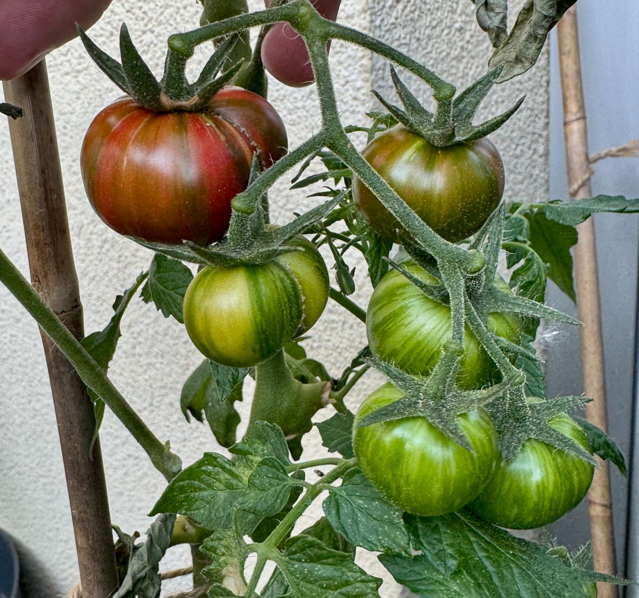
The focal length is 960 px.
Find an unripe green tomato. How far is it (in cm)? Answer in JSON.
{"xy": [427, 329], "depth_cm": 22.2}
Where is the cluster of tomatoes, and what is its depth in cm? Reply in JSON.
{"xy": [296, 287], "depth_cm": 23.5}
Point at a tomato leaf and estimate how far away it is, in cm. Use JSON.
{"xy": [108, 345], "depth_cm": 31.5}
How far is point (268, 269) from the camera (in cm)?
23.1
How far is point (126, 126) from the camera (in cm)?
23.3
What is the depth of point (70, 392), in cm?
30.5
